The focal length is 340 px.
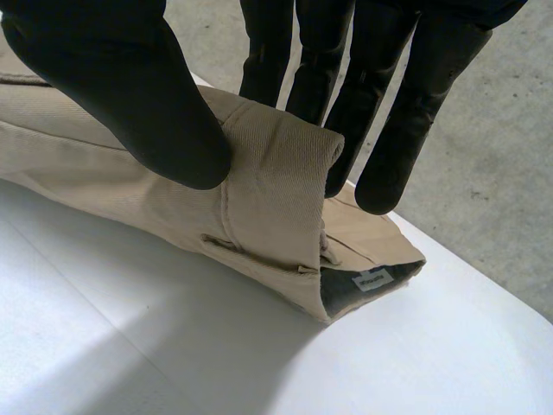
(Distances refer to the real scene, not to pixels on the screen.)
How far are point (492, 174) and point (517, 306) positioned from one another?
8.56 inches

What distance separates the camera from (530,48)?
50.3 cm

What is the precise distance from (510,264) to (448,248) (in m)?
0.099

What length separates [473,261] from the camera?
0.606 meters

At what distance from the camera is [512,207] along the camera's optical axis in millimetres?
561

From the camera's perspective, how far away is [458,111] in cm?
56.1

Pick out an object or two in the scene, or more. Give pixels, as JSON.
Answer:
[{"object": "waistband", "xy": [268, 181]}]

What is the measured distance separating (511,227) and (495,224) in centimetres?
2.4

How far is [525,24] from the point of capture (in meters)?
0.499

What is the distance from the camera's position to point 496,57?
523 mm

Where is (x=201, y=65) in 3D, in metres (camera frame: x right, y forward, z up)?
(-0.157, 0.745, 0.306)

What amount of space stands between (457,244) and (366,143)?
244mm

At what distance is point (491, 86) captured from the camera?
534 mm

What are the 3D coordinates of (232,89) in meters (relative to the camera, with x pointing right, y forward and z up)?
(-0.089, 0.728, 0.247)

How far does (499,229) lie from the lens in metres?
0.576
